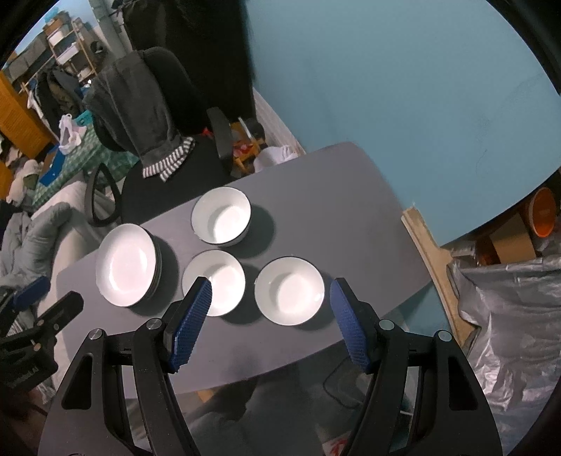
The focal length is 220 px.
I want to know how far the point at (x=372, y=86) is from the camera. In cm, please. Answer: 32.6cm
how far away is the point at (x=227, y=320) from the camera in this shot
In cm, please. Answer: 36.0cm
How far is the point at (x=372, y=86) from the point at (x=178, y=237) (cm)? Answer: 50.4cm
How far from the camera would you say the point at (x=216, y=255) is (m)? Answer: 0.360m
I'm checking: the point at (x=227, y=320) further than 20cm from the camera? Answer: yes
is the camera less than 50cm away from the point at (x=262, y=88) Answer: no
